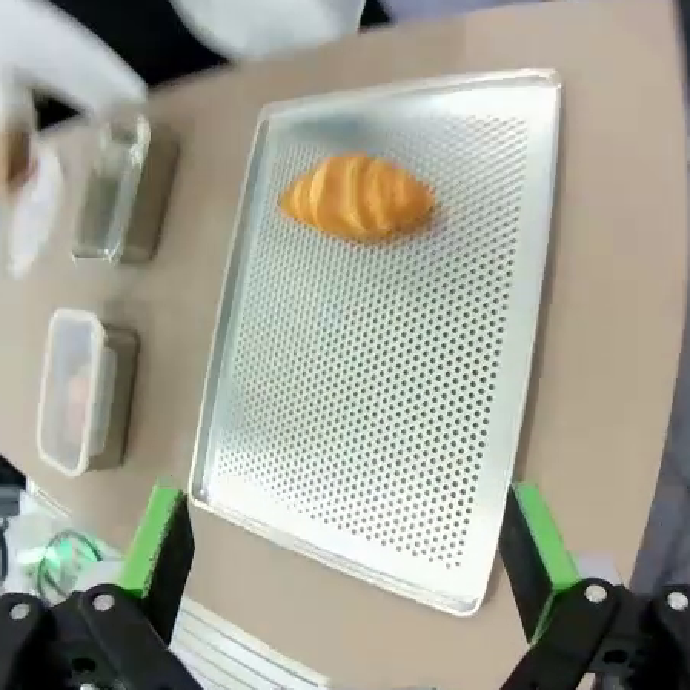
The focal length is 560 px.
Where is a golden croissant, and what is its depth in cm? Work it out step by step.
Location: (354, 197)
Endpoints: (345, 236), (372, 156)
Size in the image = sqrt((372 - 345)**2 + (236 - 156)**2) = 84 px
Actual size ~ 6.8 cm
Distance from the camera = focal length * actual size / size in the image = 560 * 6.8 / 84 = 45.3 cm
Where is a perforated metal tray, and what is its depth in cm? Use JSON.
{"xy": [361, 421], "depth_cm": 43.8}
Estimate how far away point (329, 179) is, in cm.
42.3
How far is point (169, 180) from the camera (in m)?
0.62
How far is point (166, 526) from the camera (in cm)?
11.5
